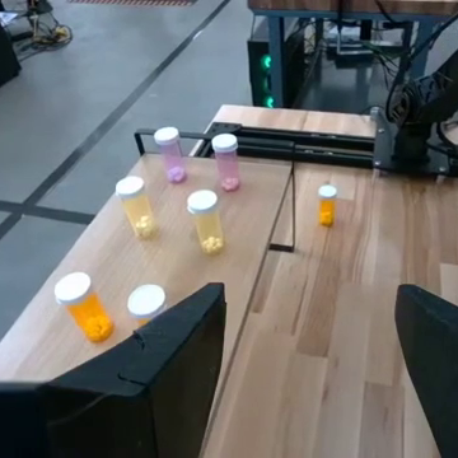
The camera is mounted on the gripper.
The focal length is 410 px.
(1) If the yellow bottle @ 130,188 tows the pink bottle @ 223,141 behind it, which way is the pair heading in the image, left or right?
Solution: left
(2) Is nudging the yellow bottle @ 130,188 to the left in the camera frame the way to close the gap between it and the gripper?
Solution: no
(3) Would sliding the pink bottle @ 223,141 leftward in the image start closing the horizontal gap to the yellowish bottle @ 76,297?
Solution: yes
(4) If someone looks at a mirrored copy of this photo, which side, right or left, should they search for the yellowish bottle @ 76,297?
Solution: right
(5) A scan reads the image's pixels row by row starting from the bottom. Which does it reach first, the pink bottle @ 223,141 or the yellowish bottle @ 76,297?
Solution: the yellowish bottle
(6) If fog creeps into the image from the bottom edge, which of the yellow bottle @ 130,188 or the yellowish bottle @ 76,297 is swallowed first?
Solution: the yellowish bottle
